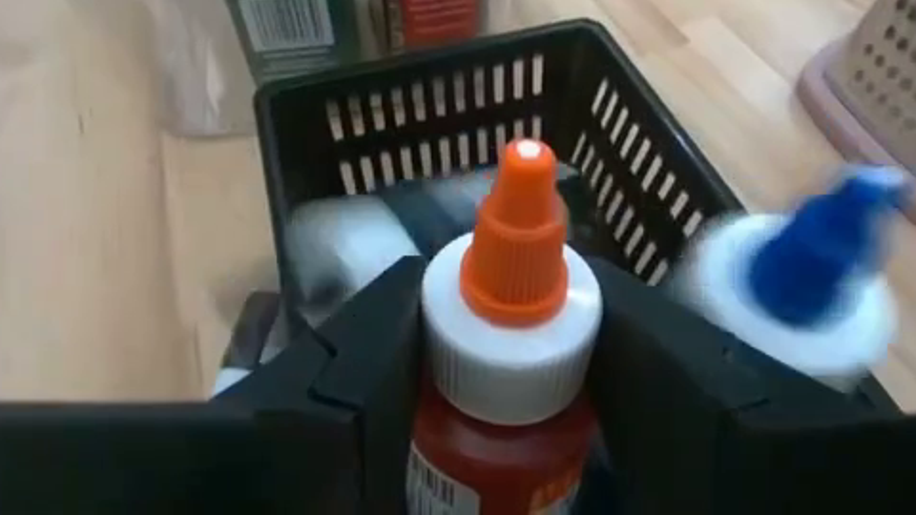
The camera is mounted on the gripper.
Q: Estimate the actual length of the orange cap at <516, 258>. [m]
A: 0.025 m
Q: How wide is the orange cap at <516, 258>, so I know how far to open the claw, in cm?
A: 1.2 cm
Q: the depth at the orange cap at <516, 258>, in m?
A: 0.081 m
